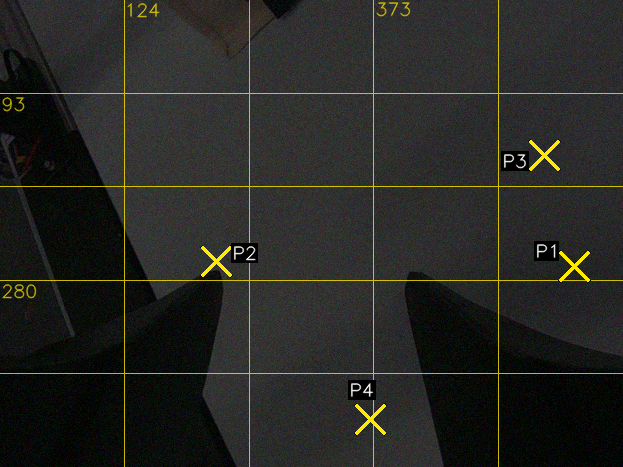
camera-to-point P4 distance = 32.2 cm
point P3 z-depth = 29.1 cm
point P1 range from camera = 27.7 cm
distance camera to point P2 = 39.8 cm
